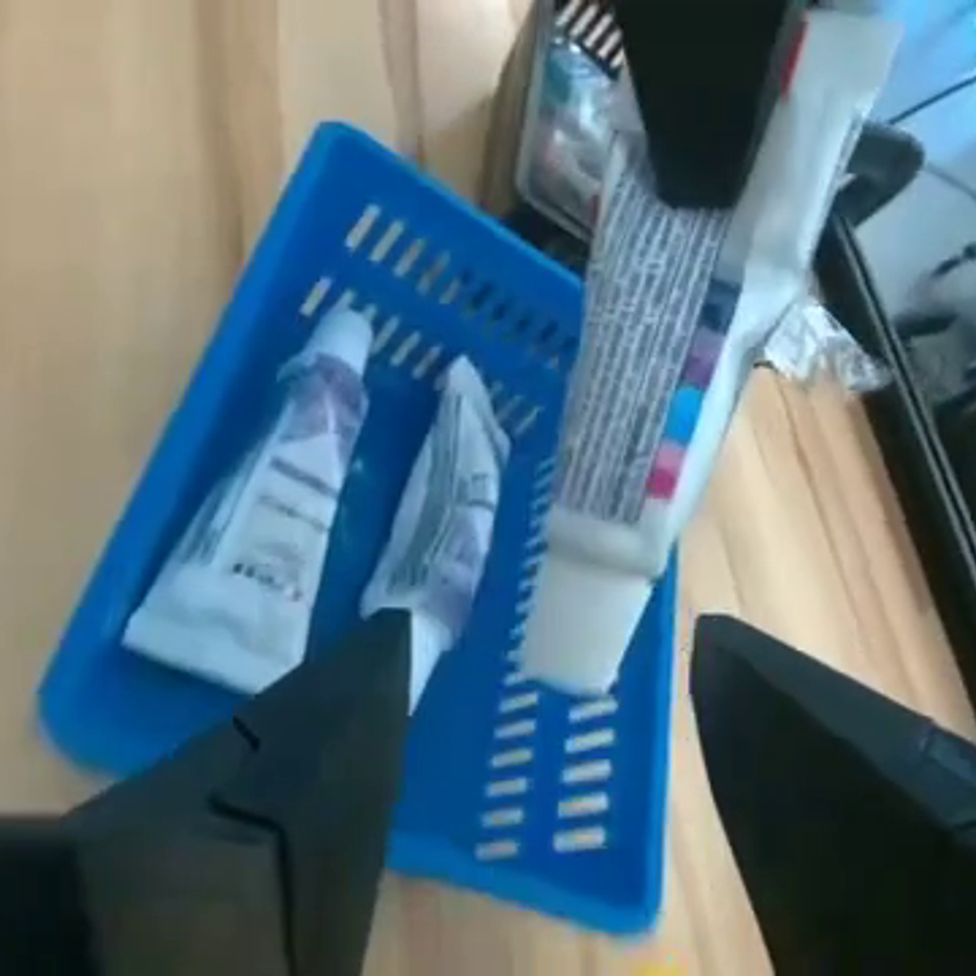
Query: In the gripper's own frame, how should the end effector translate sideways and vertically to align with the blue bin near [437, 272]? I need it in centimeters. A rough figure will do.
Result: left by 2 cm, up by 3 cm
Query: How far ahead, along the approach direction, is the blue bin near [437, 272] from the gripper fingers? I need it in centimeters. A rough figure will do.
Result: roughly 14 cm
